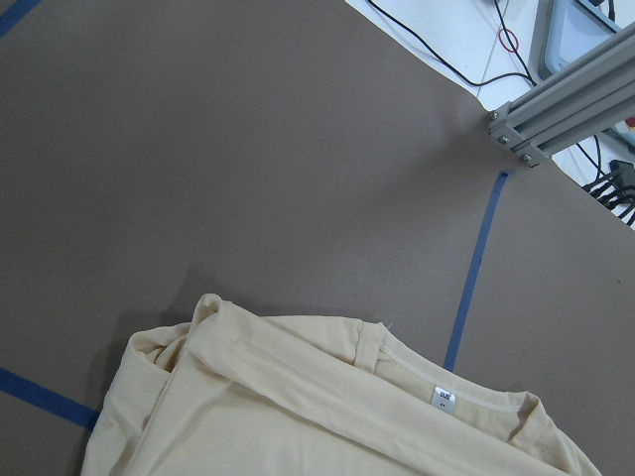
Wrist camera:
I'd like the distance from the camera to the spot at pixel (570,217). 488 mm
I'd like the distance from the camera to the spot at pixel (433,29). 641 mm
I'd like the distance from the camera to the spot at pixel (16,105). 285 mm
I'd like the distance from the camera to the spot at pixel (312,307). 334 mm
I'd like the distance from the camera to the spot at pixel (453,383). 367 mm
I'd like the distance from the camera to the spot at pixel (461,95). 465 mm
